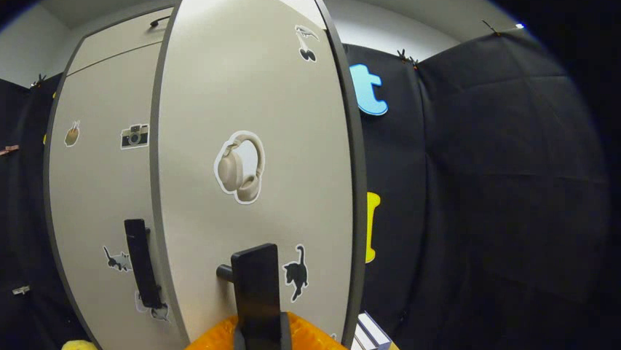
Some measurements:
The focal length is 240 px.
Measured from the camera, the closer of pixel (244, 308) and pixel (456, 214) is pixel (244, 308).
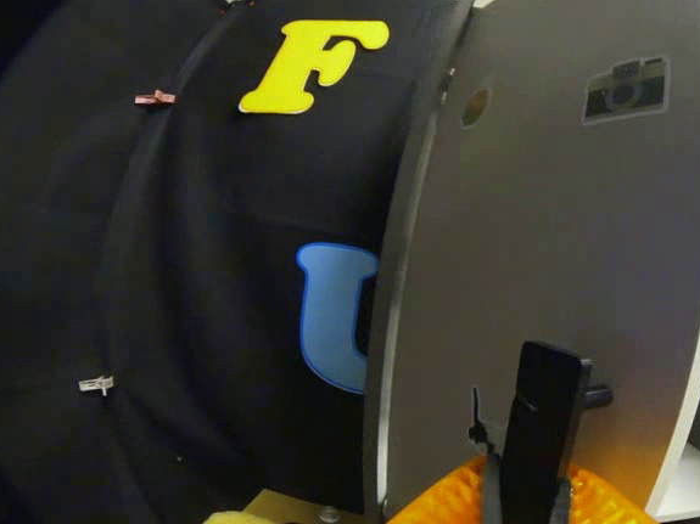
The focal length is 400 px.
Measured from the camera, the closer of pixel (261, 512) and pixel (476, 490) is pixel (476, 490).
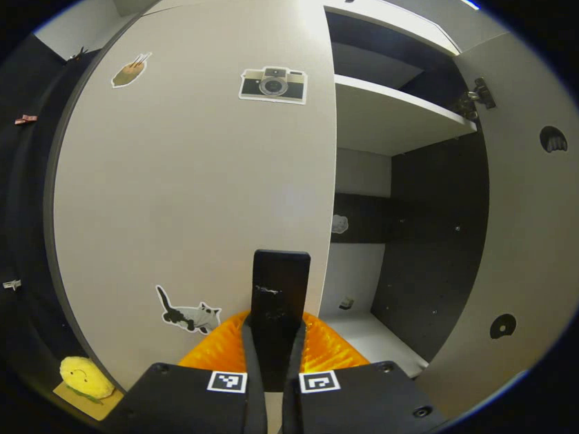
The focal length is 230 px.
Measured from the camera, the closer of pixel (284, 255) and pixel (281, 243) is pixel (284, 255).
